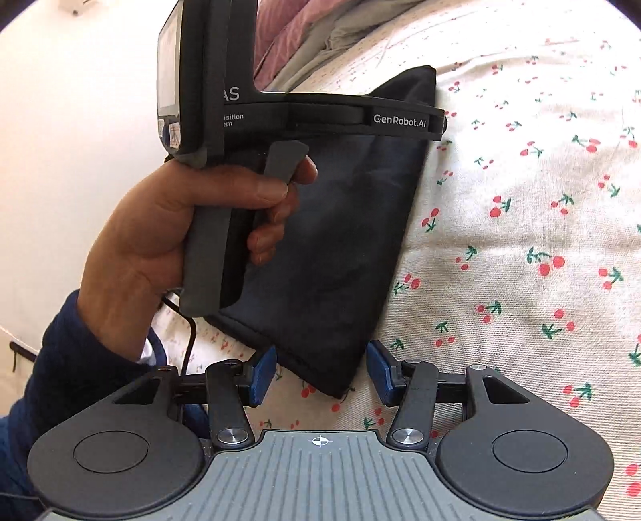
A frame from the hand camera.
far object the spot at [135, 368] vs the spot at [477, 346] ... spot at [135, 368]
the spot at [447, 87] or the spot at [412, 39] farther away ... spot at [412, 39]
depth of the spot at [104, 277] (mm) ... 140
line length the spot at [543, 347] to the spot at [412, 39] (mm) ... 448
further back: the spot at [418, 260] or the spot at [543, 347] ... spot at [418, 260]
